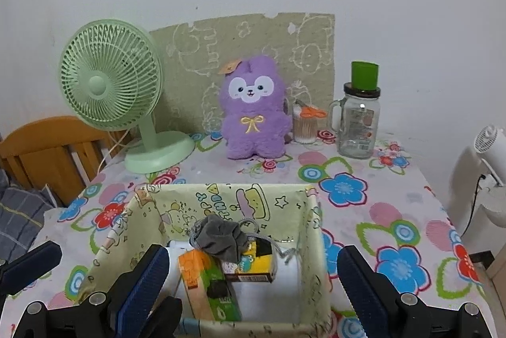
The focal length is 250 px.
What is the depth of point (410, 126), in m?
0.538
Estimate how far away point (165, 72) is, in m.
0.535
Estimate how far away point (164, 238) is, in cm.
29.3
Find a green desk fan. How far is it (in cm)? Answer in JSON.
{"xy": [116, 89], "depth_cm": 33.8}
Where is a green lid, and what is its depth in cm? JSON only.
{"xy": [365, 76], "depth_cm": 36.8}
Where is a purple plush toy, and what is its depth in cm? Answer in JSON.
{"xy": [254, 109], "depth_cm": 45.1}
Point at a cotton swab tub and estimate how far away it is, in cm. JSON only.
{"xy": [306, 127], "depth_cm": 49.9}
